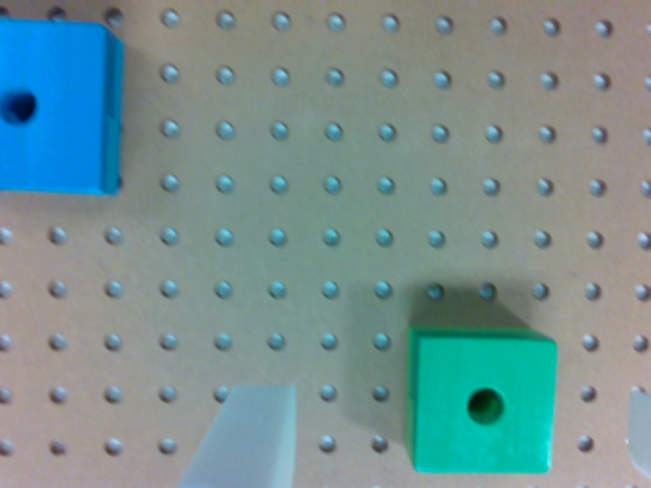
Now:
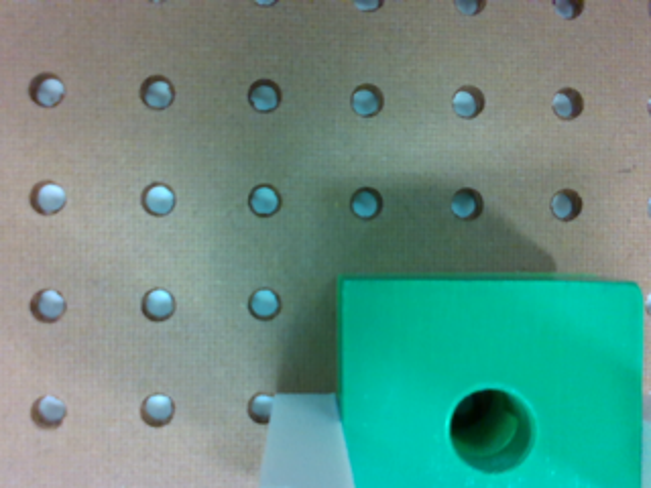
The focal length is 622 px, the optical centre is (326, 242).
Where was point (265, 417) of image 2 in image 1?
[381, 399]
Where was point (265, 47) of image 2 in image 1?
[385, 213]
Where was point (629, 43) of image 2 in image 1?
[578, 208]
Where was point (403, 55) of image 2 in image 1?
[456, 216]
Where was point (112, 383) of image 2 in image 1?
[306, 380]
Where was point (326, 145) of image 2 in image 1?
[415, 262]
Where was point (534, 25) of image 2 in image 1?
[526, 199]
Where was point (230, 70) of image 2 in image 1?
[367, 224]
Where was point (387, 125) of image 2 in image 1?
[447, 251]
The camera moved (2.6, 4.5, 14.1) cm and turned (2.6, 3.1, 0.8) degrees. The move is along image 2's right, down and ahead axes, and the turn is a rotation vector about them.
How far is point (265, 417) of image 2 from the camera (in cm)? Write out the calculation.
Match in image 1: (381, 399)
Lens distortion: small
Corrected for the turn = (381, 399) rotated by (-2.6, -3.1, -0.8) degrees = (350, 428)
Shift in x = 350 − 265 = 85 px
Pixels from centre = 350 − 326 = 24 px
Depth = (focal length × move right − pixels from centre × move ahead) ÷ shift = (622 × 2.6 − 24 × 14.1) ÷ 85 = (1617.2 − 338.4) ÷ 85 = 1278.8 ÷ 85 = 15.0 cm
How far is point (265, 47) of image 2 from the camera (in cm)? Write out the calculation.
Match in image 1: (385, 213)
Lens distortion: small
Corrected for the turn = (385, 213) rotated by (-2.6, -3.1, -0.8) degrees = (351, 241)
Shift in y = 241 − 47 = 194 px
Pixels from centre = 241 − 242 = -1 px
Depth = (focal length × move down − pixels from centre × move ahead) ÷ shift = (622 × 4.5 − (-1) × 14.1) ÷ 194 = (2799 − (-14.1)) ÷ 194 = 2813.1 ÷ 194 = 14.5 cm
